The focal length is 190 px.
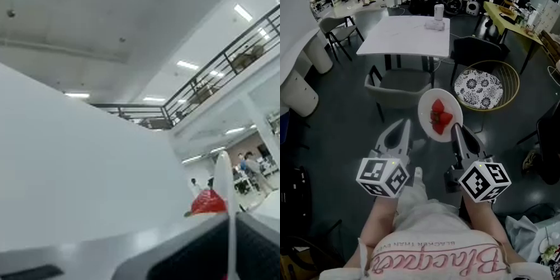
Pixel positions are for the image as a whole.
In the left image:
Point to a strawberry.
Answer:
(207, 204)

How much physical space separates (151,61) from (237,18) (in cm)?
319.8

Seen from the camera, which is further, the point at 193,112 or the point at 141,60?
the point at 141,60

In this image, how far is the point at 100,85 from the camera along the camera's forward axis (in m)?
7.20

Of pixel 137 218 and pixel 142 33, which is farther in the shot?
pixel 142 33

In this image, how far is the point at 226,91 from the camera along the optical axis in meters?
3.73

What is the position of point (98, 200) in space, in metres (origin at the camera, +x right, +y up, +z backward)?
(-0.431, -0.593, -2.022)

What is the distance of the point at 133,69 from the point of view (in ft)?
21.49

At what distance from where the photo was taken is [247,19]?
4875mm

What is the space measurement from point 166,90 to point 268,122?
554.7 centimetres

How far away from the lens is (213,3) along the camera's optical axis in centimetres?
405.2

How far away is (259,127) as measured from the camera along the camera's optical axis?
3.25m

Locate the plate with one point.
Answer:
(223, 183)

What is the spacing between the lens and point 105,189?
2.14 metres

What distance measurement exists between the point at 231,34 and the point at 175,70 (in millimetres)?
2481

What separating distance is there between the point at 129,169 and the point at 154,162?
16.32 inches

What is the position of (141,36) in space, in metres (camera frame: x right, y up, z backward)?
(-0.146, 2.953, -5.306)

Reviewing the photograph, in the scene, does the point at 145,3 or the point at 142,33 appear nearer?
the point at 145,3

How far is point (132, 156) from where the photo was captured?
2.59 metres
